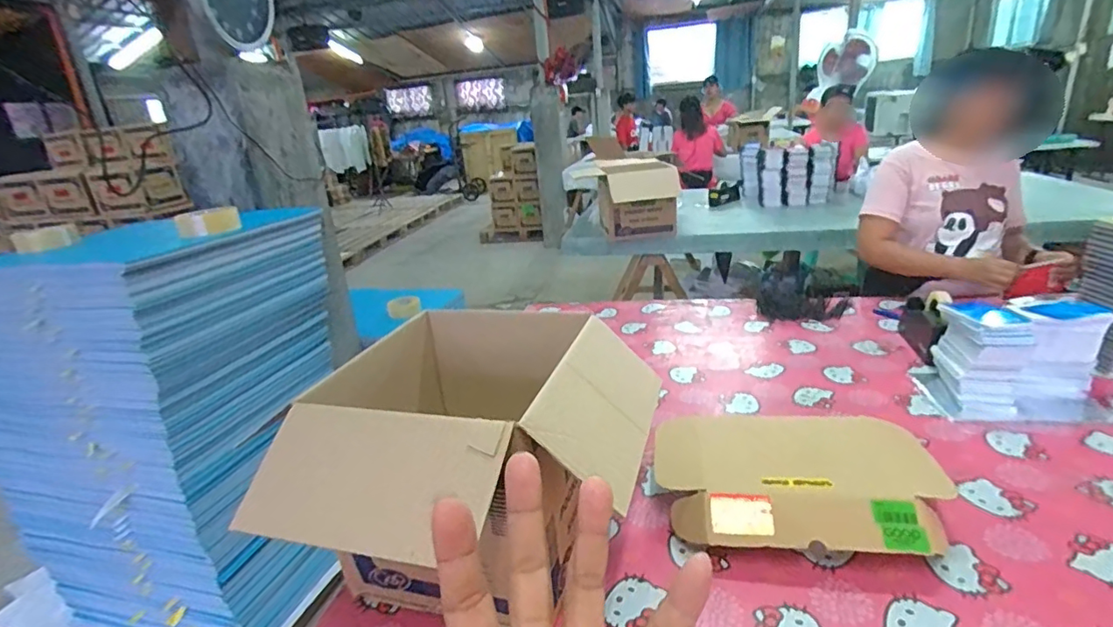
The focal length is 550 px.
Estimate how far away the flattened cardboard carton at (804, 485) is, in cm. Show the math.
Edge pixels: (654, 478), (958, 491)
Real span ~ 43.3 cm
Apparent span = sqrt((958 - 654)**2 + (491 - 478)**2) = 304 px
Distance = focal length * real span / apparent span = 550 * 43.3 / 304 = 78.3 cm
